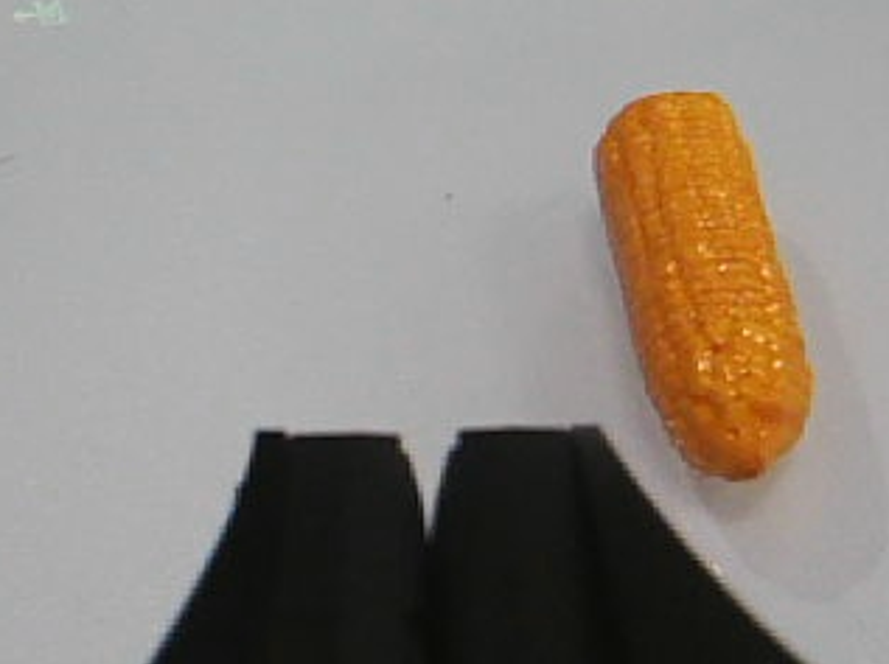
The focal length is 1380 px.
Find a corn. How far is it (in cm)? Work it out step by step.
Location: (708, 289)
Edge pixels: (627, 305), (782, 266)
Size in pixels = sqrt((782 - 627)**2 + (305 - 266)**2) = 160 px
Physical size ~ 3.8 cm
Distance = focal length * physical size / size in pixels = 1380 * 3.8 / 160 = 32.8 cm
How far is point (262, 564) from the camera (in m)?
0.093
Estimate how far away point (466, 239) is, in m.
0.434
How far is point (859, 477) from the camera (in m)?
0.318
